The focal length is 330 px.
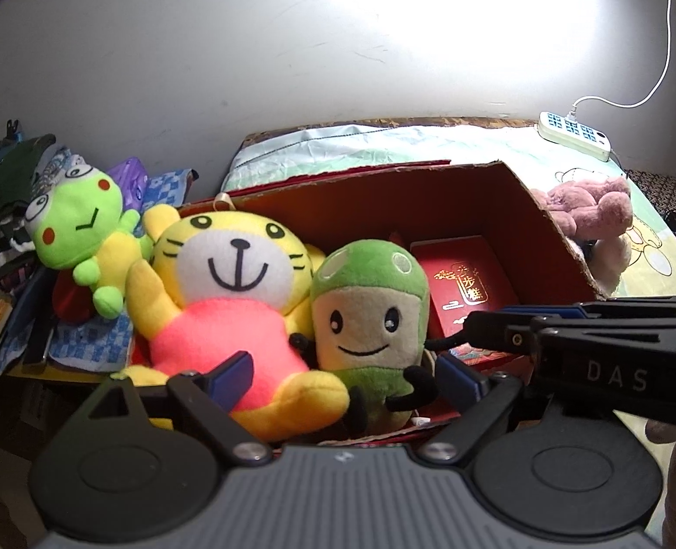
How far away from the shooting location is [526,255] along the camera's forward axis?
0.784 feet

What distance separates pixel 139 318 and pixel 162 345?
2.1 cm

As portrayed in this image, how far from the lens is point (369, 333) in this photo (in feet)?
0.61

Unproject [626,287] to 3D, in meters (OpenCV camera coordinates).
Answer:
(0.377, 0.015, 0.299)

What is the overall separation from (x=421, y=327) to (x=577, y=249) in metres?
0.20

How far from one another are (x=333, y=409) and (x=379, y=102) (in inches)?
23.49

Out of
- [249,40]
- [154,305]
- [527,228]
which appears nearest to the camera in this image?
[154,305]

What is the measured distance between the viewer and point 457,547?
33 millimetres

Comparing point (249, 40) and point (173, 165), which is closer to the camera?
point (249, 40)

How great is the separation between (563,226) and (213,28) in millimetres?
619

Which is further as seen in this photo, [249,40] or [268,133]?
[268,133]

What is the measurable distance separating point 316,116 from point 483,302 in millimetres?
506

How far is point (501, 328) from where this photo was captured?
0.12m

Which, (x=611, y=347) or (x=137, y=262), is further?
(x=137, y=262)

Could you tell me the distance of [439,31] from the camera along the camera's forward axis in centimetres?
46.0

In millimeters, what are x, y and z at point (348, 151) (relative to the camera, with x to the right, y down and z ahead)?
(16, -202, 505)

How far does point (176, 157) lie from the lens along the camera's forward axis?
61.9 cm

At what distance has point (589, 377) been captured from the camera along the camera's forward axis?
0.07m

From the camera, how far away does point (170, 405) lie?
0.08m

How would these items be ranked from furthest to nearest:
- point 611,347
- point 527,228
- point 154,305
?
point 527,228 → point 154,305 → point 611,347

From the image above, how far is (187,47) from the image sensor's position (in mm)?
443

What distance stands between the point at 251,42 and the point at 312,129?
8.28 inches

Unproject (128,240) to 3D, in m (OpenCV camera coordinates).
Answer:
(-0.272, -0.045, 0.356)
